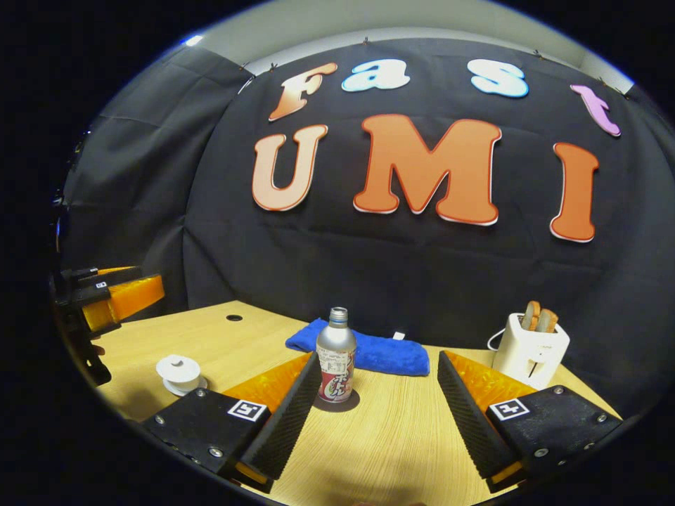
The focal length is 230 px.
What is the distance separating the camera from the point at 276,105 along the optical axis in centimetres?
67.4

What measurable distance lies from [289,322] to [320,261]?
0.758 feet

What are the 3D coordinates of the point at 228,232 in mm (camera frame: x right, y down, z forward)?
(-395, -82, 746)

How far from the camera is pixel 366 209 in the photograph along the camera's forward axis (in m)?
0.527

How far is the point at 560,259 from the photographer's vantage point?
35.4 cm

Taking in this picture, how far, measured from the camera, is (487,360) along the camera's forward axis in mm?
396

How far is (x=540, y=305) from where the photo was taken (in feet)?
1.271

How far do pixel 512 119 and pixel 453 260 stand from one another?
1.573 feet

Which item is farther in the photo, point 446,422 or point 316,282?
point 316,282

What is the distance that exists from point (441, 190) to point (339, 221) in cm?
26.2

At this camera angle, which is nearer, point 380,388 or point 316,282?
point 380,388

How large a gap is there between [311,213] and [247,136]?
0.501 metres

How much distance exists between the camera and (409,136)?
0.476 m

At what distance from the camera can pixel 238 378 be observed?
1.055ft

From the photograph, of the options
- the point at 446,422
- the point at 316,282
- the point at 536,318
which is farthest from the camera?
the point at 316,282

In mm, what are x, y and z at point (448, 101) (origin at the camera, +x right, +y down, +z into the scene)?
(273, -479, 428)

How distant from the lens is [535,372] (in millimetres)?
238

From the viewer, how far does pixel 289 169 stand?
0.629 meters

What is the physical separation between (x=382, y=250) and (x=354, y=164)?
10.33 inches

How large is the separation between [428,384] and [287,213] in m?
0.592

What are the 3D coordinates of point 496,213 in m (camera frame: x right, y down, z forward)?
(0.353, -0.107, 0.412)

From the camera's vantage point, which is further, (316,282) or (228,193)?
(228,193)

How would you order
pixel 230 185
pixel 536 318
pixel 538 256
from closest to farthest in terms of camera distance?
1. pixel 536 318
2. pixel 538 256
3. pixel 230 185
